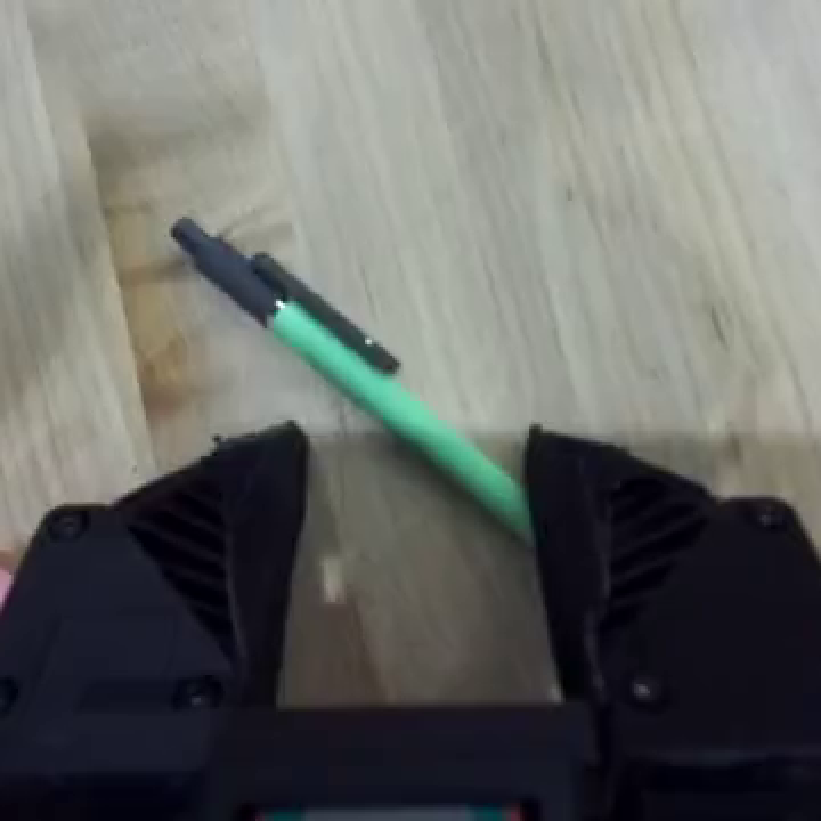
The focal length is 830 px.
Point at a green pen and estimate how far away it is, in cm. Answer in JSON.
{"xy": [261, 286], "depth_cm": 20.2}
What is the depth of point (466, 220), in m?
0.212
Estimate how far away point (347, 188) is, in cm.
21.2
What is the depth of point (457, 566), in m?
0.206
